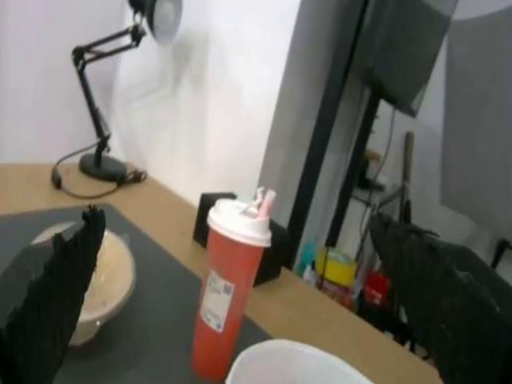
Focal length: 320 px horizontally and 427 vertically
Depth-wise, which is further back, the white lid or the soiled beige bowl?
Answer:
soiled beige bowl
